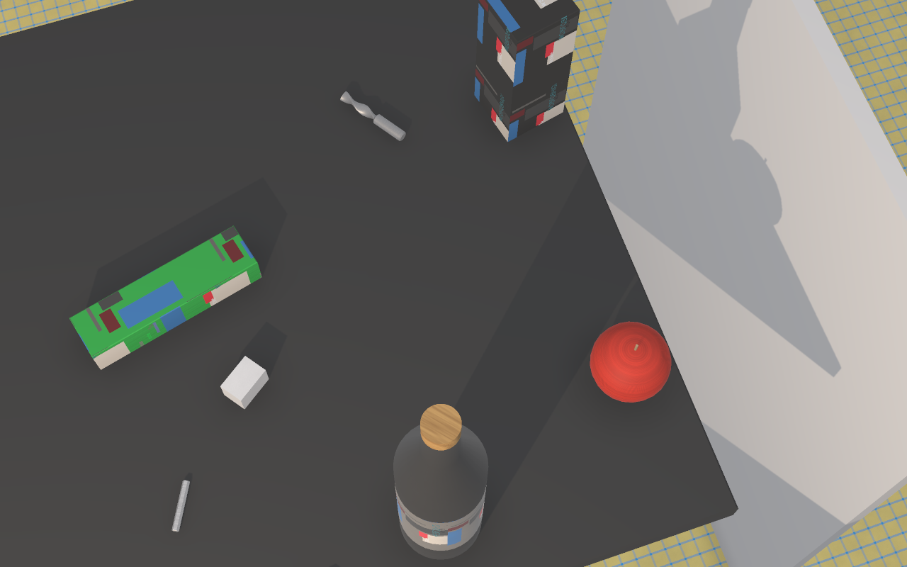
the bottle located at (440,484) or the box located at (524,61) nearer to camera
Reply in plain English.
The bottle is the nearer one.
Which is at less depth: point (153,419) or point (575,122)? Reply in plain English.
The closer one is point (153,419).
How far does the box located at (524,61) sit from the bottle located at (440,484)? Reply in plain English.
I'd say 0.44 m.
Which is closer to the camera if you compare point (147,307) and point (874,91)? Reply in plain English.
Point (147,307) is nearer.
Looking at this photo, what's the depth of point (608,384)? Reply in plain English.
Its depth is about 1.25 m.
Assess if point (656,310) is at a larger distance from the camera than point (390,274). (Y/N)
Y.
